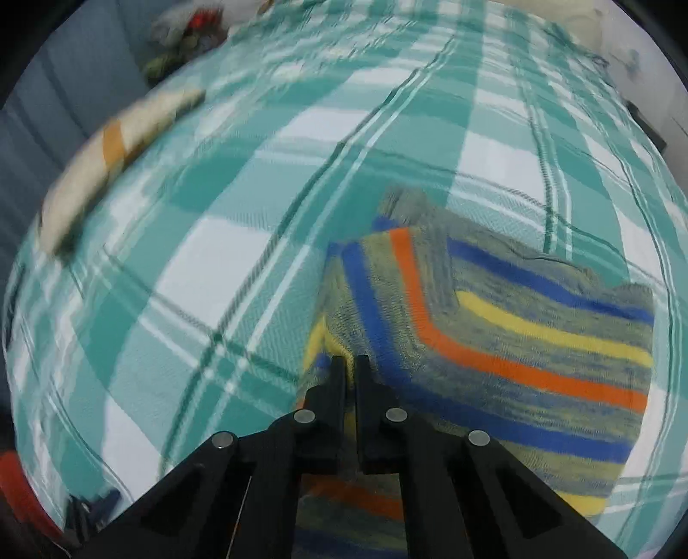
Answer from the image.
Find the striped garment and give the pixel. [495, 344]
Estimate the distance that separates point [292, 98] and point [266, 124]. About 58 mm apart.
